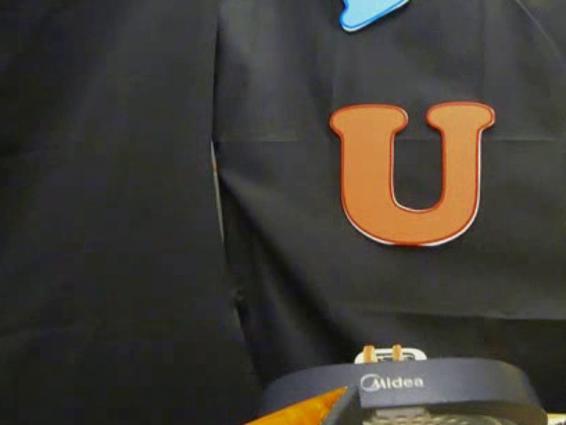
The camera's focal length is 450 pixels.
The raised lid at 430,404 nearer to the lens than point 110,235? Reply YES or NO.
YES

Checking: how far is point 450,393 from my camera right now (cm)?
Approximately 21.9 cm.

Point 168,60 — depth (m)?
0.864 m, roughly.

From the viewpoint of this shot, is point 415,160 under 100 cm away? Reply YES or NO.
YES

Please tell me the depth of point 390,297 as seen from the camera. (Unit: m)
0.848 m, roughly.

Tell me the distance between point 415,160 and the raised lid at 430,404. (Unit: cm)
The distance is about 65.7 cm.

